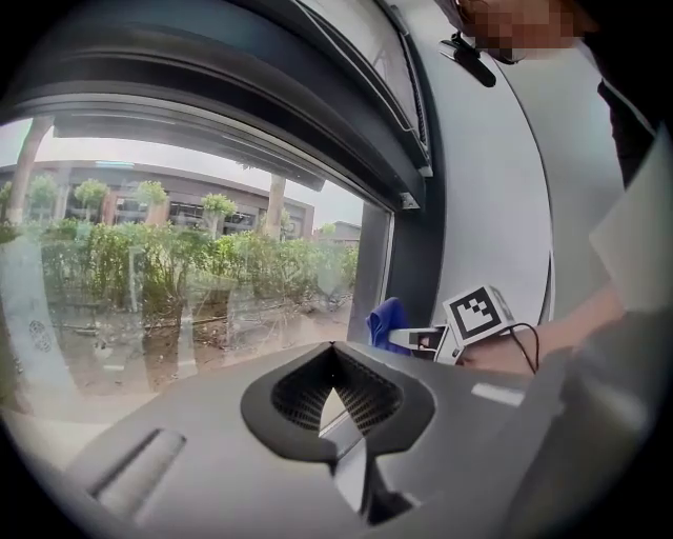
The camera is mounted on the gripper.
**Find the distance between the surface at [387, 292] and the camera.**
The surface at [387, 292] has a depth from the camera of 382 mm.

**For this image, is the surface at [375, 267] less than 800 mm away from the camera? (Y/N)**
Y

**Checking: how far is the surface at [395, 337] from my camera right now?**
From the viewpoint of this photo, the surface at [395, 337] is 249 mm away.

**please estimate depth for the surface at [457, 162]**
The range from the camera to the surface at [457, 162] is 289 mm.

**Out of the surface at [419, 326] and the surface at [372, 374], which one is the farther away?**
For the surface at [419, 326] versus the surface at [372, 374], the deeper object is the surface at [419, 326].

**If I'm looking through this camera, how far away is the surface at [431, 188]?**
The distance between the camera and the surface at [431, 188] comes out to 308 mm.

